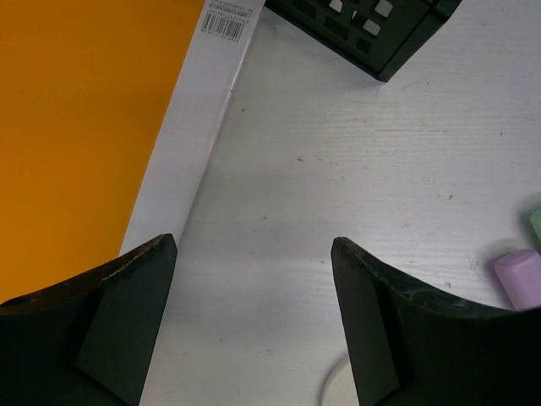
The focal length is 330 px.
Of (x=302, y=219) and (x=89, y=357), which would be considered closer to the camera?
(x=89, y=357)

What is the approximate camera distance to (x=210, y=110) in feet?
0.70

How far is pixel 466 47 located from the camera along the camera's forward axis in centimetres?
19.0

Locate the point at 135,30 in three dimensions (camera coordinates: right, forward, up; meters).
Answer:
(-0.081, 0.207, 0.110)

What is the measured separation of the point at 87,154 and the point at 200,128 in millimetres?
80

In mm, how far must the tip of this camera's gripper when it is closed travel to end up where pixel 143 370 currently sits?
65

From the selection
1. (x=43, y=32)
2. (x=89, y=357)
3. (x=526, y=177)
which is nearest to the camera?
(x=89, y=357)

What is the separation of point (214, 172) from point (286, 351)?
0.428 feet

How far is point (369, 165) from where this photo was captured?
204 mm

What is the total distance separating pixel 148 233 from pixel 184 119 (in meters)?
0.08

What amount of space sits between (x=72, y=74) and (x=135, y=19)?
0.06m

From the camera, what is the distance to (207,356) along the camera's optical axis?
23.3 cm

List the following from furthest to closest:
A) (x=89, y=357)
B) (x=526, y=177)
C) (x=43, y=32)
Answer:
1. (x=43, y=32)
2. (x=526, y=177)
3. (x=89, y=357)

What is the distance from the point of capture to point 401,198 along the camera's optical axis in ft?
0.67

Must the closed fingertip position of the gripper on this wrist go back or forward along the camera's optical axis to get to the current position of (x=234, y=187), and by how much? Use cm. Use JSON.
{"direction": "forward", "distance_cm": 6.7}

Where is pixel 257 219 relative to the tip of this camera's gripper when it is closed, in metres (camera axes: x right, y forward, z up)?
(0.001, 0.068, 0.008)

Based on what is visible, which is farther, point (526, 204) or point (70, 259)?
point (70, 259)

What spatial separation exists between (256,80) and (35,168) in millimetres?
166

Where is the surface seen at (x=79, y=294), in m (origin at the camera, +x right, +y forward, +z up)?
(-0.045, 0.080, -0.022)

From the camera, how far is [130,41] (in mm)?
208

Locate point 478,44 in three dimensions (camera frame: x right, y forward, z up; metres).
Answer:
(0.123, 0.189, 0.093)

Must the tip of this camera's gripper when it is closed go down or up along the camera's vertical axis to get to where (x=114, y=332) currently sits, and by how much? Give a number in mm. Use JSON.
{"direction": "down", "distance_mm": 18}

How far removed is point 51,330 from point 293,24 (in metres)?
0.20

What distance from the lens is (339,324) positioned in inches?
8.59

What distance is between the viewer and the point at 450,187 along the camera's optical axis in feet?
0.66

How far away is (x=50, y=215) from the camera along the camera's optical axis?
0.23 metres
